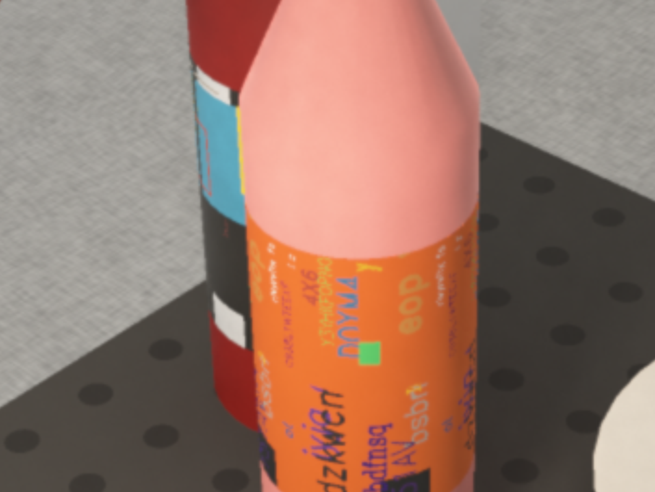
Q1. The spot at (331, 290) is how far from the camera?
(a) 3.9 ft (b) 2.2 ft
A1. (b) 2.2 ft

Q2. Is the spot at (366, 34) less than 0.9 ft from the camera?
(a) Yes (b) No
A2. (b) No

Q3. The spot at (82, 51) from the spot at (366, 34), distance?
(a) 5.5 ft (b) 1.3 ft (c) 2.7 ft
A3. (a) 5.5 ft

